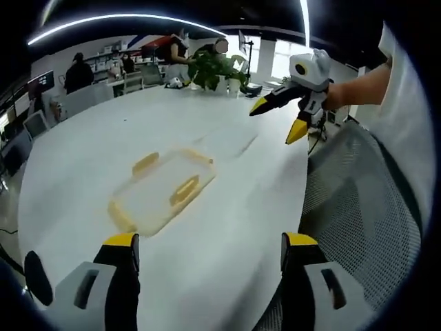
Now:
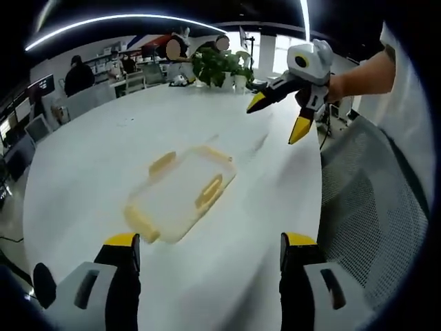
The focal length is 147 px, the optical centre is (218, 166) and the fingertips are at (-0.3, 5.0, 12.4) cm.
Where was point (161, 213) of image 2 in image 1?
[140, 209]
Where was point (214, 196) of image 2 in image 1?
[189, 196]
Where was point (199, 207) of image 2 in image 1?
[173, 205]
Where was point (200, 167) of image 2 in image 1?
[181, 168]
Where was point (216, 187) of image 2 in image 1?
[191, 187]
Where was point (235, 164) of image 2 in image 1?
[215, 166]
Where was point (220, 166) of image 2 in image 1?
[199, 167]
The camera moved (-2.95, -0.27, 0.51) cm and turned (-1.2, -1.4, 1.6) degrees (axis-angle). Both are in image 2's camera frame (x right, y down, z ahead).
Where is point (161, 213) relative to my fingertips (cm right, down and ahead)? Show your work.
Same point in image 1: (140, 209)
Lens distortion: too large to triangulate
Depth ≈ 18.9 cm
Right of the camera ≈ -8.0 cm
Down from the camera ≈ 6.5 cm
From the fingertips = (right, down, depth) - fingertips = (-8.0, 6.5, 18.9) - (-0.3, 5.0, 12.4) = (-7.7, 1.5, 6.5) cm
Is that point where the fingertips would close? no
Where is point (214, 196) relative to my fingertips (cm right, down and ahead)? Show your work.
Same point in image 1: (189, 196)
Lens distortion: too large to triangulate
Depth ≈ 20.3 cm
Right of the camera = (x - centre x) · depth / focal length = (214 - 218) · 20.3 / 147 = -0.6 cm
Down from the camera = (y - centre y) · depth / focal length = (196 - 166) · 20.3 / 147 = 4.1 cm
From the fingertips = (right, down, depth) - fingertips = (-0.6, 4.1, 20.3) - (-0.3, 5.0, 12.4) = (-0.3, -0.9, 7.9) cm
Is that point where the fingertips would close? no
